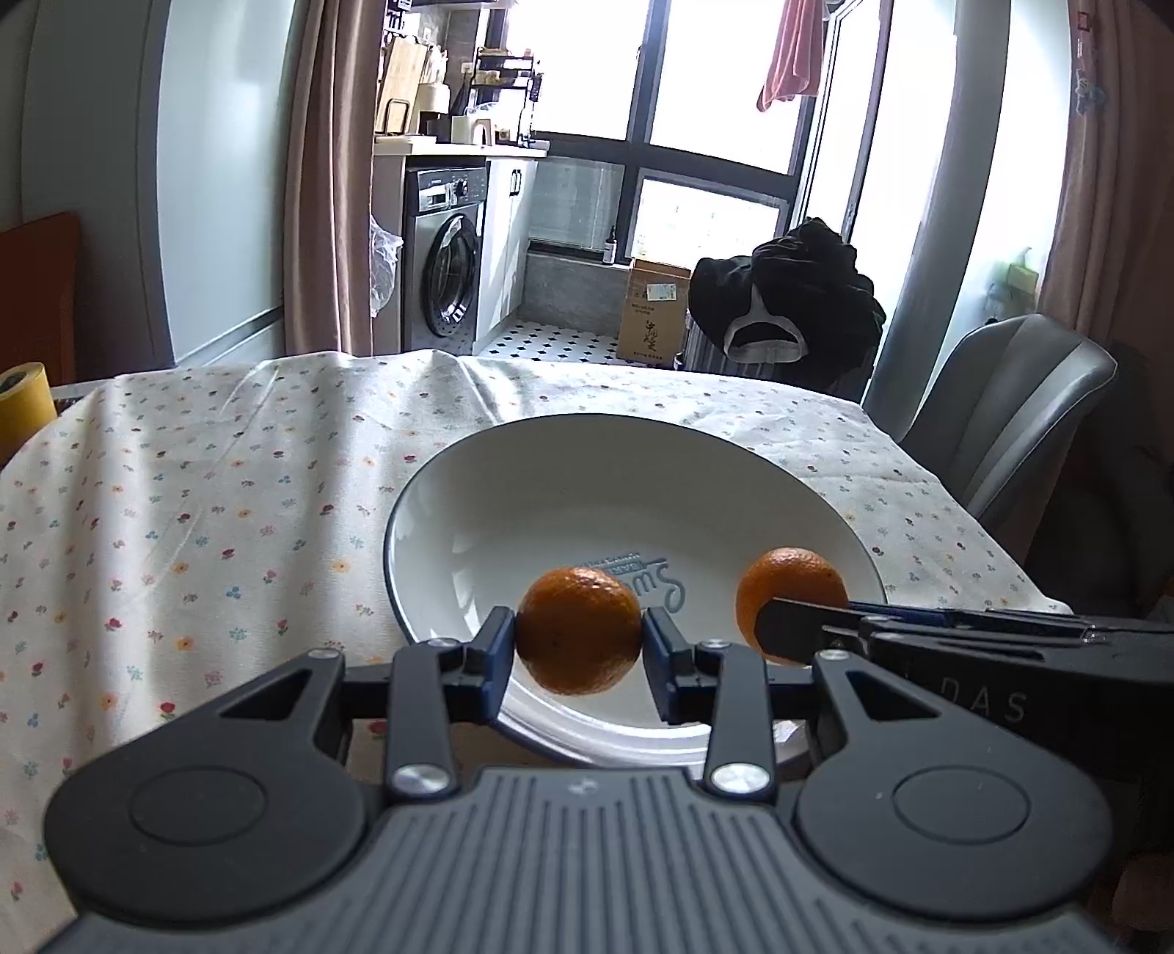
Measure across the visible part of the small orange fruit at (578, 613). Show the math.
Actual span ≈ 3.4 cm
Edges: (578, 567), (578, 694)
Span in the image = 694 - 567 = 127 px
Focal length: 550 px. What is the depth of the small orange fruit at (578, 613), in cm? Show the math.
Depth = focal length · actual span / span in the image = 550 · 3.4 / 127 = 14.7 cm
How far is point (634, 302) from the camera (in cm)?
231.5
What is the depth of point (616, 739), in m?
0.164
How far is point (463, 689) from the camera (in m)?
0.095
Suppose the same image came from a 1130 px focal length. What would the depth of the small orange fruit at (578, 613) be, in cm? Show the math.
Depth = focal length · actual span / span in the image = 1130 · 3.4 / 127 = 30.3 cm
